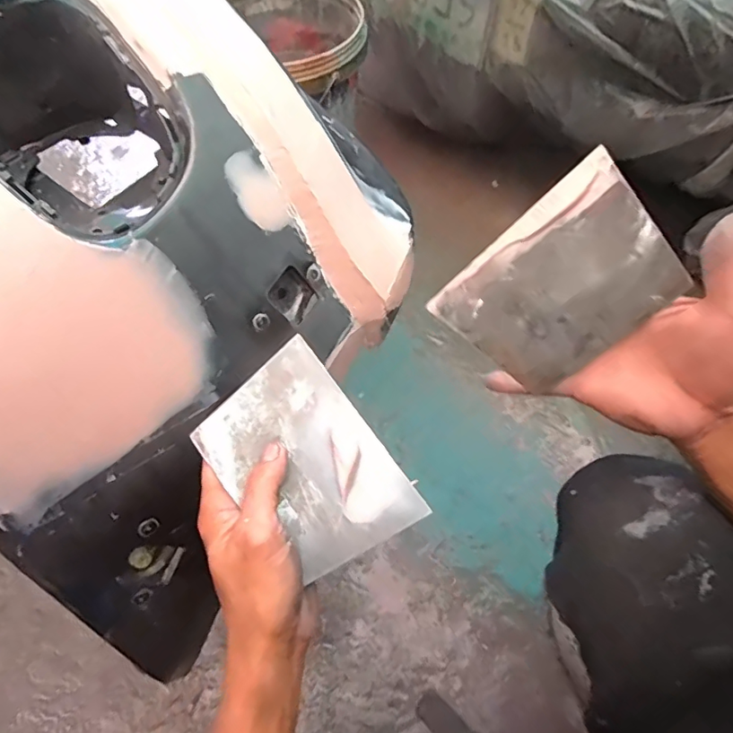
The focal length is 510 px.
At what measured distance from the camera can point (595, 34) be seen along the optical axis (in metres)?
0.768

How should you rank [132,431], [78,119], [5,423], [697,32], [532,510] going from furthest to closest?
[532,510], [697,32], [78,119], [132,431], [5,423]

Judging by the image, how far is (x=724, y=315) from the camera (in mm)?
308

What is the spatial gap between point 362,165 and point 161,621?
44.1cm

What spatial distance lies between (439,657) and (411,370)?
414 millimetres

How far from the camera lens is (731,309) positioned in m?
0.305

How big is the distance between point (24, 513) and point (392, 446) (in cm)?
58.6

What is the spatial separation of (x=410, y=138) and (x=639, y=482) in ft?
3.190

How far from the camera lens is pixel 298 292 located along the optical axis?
0.409m

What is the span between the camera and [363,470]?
339 mm

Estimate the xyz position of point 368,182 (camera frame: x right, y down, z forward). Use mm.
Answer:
(0, -175, 482)

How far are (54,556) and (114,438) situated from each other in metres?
0.091

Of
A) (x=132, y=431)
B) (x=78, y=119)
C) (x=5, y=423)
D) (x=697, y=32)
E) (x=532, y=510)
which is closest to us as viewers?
(x=5, y=423)

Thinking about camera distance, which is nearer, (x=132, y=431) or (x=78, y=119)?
(x=132, y=431)

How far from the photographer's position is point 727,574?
14.59 inches

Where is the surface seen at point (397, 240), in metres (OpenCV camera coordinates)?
(0.026, -0.114, 0.464)

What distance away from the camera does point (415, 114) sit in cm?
111.2

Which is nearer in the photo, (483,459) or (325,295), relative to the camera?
(325,295)

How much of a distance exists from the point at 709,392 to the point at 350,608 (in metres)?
0.527

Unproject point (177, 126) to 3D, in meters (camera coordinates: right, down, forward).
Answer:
(-0.136, -0.171, 0.349)

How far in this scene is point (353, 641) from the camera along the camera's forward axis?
2.226ft

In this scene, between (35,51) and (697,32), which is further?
(697,32)

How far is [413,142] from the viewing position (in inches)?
45.66
